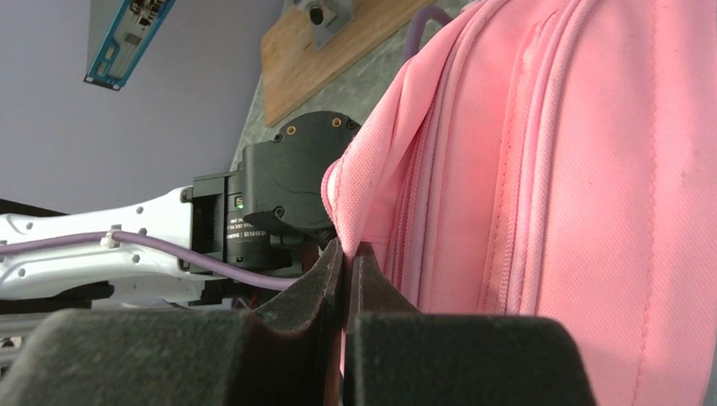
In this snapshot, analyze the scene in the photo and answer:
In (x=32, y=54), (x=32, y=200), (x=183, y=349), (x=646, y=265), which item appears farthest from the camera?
(x=32, y=200)

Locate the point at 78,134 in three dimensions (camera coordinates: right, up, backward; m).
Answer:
(-0.538, 0.124, -0.681)

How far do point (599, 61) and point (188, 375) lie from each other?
0.168 metres

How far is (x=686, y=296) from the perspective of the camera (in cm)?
12.2

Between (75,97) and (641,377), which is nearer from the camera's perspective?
(641,377)

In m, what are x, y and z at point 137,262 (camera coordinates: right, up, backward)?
(-0.156, -0.042, -0.248)

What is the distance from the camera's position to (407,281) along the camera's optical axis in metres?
0.149

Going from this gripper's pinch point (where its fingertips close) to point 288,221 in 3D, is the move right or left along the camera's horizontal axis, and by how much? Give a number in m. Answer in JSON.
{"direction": "left", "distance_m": 0.028}

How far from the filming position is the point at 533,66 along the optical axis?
149 mm

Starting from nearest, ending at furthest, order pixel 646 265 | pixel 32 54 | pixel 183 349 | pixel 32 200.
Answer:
pixel 183 349 → pixel 646 265 → pixel 32 54 → pixel 32 200

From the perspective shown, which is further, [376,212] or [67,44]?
[67,44]

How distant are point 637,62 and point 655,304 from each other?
0.090 m

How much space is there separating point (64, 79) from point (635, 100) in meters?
0.826

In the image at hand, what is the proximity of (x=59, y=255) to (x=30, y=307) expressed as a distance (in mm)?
70

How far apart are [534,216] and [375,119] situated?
0.071 m

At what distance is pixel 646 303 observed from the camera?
0.126m

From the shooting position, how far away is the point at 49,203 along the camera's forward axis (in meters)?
0.690

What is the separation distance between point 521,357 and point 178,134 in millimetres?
886

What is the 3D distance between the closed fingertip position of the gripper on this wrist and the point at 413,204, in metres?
0.031

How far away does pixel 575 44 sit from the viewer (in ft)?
0.472

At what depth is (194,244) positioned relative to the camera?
0.241 meters

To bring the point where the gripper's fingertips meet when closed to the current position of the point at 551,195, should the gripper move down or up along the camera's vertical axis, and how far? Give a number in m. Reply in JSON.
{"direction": "up", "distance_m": 0.021}

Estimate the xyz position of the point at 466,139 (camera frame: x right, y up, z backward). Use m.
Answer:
(0.042, 0.026, -0.153)

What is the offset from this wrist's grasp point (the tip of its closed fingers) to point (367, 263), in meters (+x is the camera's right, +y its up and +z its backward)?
(0.006, 0.000, 0.037)

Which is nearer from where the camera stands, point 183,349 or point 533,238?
point 183,349

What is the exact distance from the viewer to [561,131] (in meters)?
0.139

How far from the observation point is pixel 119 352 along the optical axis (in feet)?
0.102
